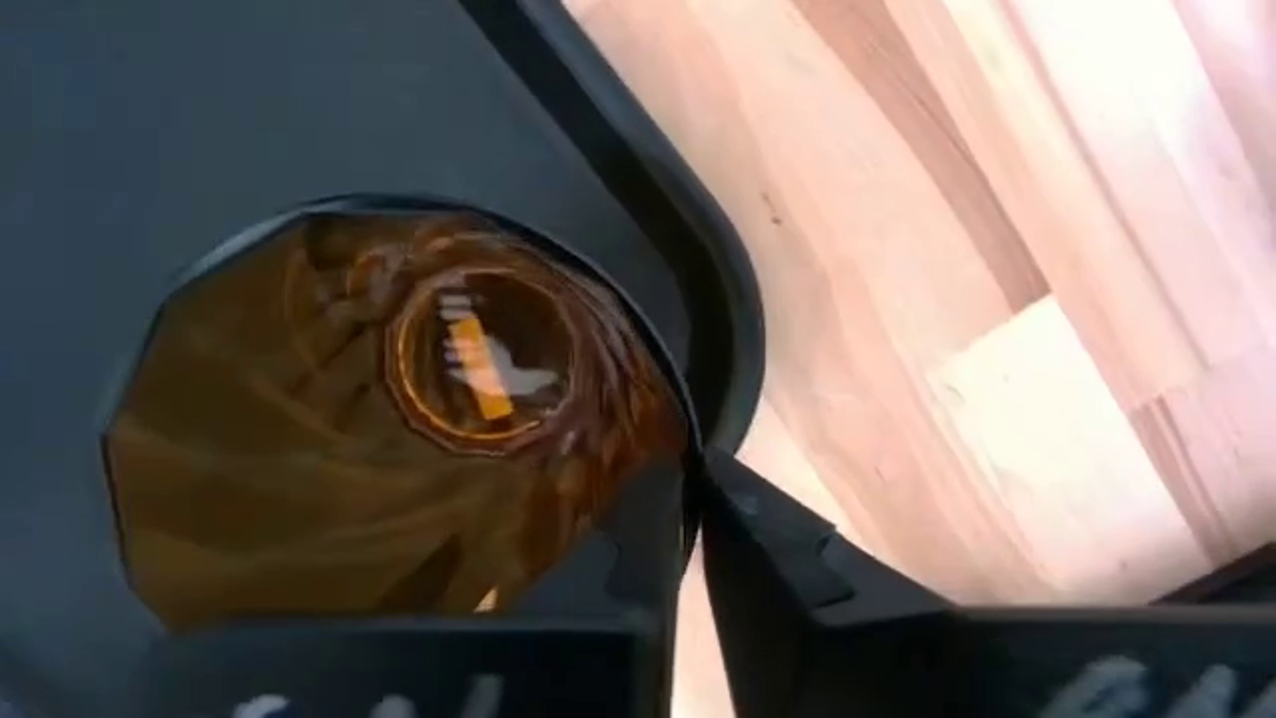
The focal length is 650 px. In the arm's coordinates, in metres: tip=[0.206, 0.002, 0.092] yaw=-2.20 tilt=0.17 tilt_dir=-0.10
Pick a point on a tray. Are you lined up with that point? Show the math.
Tray: pixel (180, 138)
Going straight down, the gripper lands at: (695, 356)
Offset right in the image: about -0.162 m
Offset up in the image: about 0.069 m
Image right, in the arm's axes = (cos(yaw), sin(yaw)) = (cos(-2.20), sin(-2.20)) = (-0.589, -0.808)
Image up, in the arm's axes = (-sin(yaw), cos(yaw)) = (0.808, -0.589)
Move = offset right * image right + offset up * image up = -0.162 * (-0.589, -0.808) + 0.069 * (0.808, -0.589) = (0.151, 0.090) m
New position = tip + move = (0.206, 0.002) + (0.151, 0.090) = (0.357, 0.092) m
Distance to move = sqrt(0.151^2 + 0.090^2) = 0.176 m
Lined up (within 0.02 m)? 0.176 >= 0.02, so no
